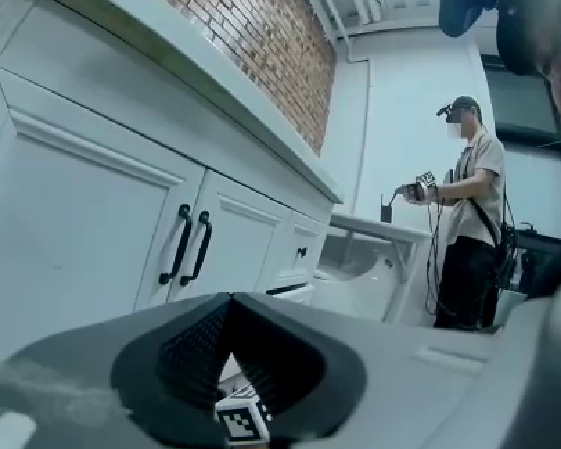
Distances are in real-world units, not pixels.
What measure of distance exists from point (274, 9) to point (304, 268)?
1.479 metres

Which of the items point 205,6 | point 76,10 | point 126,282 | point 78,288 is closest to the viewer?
point 76,10

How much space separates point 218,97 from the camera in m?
0.249

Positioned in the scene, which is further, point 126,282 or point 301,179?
point 301,179

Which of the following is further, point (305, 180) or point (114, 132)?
point (305, 180)

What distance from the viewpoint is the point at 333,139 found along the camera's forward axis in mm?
1758

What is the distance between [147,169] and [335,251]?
1530 millimetres

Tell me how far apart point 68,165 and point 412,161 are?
1861mm

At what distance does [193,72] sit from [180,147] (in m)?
0.100

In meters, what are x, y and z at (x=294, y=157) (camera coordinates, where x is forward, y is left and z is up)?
(0.441, -0.033, 0.142)

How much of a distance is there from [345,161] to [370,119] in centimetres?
43.0

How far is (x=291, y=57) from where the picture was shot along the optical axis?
3.797 ft

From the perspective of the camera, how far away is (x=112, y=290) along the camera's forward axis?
21.4cm

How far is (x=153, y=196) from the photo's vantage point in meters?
0.233

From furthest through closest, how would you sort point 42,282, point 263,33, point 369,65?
1. point 369,65
2. point 263,33
3. point 42,282

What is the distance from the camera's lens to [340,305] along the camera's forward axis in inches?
40.68

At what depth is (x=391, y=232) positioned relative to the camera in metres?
1.009

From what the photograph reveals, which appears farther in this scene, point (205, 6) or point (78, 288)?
point (205, 6)

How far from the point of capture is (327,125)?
5.870 feet

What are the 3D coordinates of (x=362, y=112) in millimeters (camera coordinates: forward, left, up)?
(1676, -753, 926)

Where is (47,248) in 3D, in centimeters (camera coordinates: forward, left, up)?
(13.6, 23.5, -3.9)

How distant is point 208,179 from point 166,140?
0.301ft

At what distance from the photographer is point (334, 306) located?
1.025 meters
